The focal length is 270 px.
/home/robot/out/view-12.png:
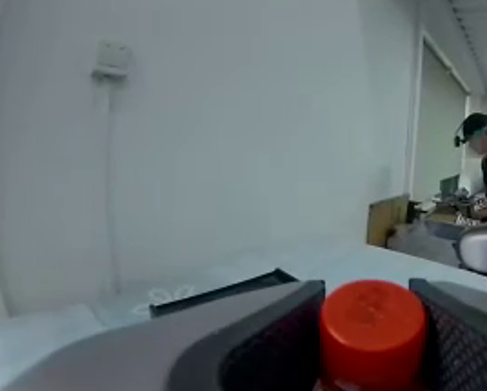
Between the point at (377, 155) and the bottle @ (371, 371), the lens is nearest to the bottle @ (371, 371).
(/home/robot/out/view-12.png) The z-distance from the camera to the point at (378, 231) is 64 inches.
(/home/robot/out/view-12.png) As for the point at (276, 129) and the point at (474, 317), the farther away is the point at (276, 129).
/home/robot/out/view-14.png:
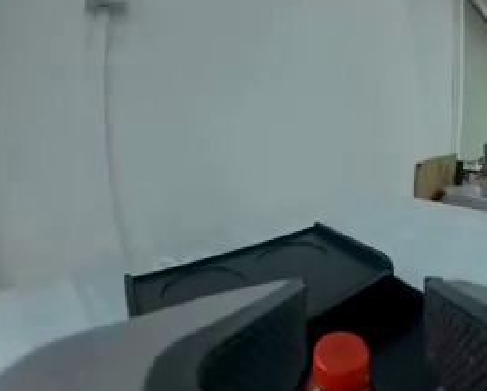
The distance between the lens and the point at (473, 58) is 75 inches.
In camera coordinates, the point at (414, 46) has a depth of 42 inches.
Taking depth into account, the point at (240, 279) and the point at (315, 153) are 26 inches apart.
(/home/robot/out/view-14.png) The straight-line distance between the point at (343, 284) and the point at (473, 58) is 122 inches.
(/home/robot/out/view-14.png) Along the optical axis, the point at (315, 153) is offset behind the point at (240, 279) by 23 inches.
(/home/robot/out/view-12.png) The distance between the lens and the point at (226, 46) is 32 inches.
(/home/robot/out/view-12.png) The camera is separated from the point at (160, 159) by 31 inches.
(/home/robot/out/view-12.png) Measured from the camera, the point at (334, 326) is 3 inches away.
